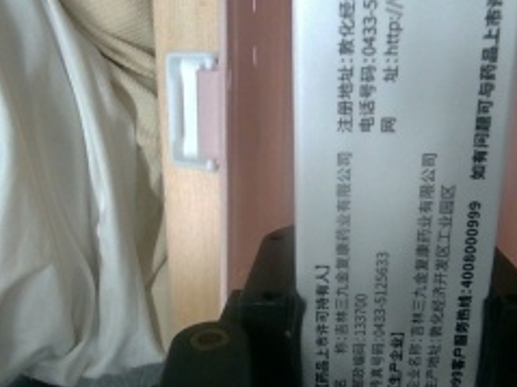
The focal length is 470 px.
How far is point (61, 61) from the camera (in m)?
0.279
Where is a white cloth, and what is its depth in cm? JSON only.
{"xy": [7, 279], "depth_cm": 27.6}
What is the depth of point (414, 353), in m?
0.080
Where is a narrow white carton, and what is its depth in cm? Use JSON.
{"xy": [405, 46], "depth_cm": 6.5}
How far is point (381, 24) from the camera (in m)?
0.064
